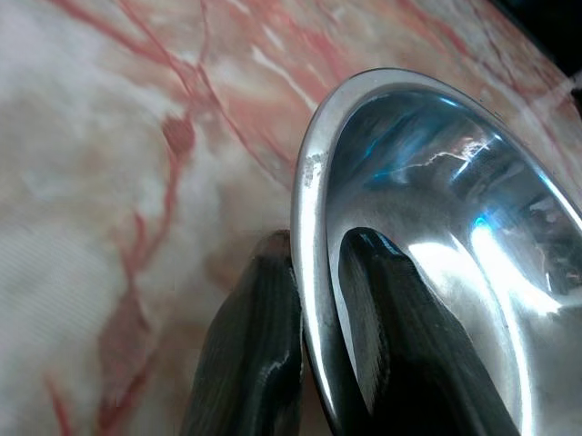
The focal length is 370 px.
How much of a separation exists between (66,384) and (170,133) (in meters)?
0.10

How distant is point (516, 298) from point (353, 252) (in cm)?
13.0

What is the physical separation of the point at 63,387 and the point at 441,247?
152 mm

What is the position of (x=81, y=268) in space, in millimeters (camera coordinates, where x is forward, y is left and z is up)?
(110, 64, -15)

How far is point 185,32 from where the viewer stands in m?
0.19

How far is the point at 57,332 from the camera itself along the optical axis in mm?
98

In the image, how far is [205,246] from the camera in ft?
0.44

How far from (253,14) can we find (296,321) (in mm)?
225

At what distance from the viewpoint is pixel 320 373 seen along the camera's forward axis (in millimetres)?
66

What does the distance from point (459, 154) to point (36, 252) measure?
16.3cm

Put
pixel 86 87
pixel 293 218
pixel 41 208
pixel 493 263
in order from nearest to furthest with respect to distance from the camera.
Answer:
pixel 293 218 → pixel 41 208 → pixel 86 87 → pixel 493 263

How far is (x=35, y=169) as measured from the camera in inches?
4.66

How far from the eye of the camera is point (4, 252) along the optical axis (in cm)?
10.2

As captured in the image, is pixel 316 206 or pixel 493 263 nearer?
pixel 316 206

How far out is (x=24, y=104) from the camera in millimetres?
127

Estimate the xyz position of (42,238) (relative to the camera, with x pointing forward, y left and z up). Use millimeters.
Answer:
(109, 75, -6)

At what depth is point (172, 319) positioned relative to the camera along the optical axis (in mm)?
115

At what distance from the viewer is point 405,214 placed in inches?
6.53

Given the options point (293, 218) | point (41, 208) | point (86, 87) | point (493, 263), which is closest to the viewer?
point (293, 218)

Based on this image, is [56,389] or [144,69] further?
[144,69]

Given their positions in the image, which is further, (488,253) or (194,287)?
(488,253)

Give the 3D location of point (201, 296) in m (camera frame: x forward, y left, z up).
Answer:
(0.124, 0.031, -0.026)

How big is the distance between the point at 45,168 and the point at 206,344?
0.09 metres
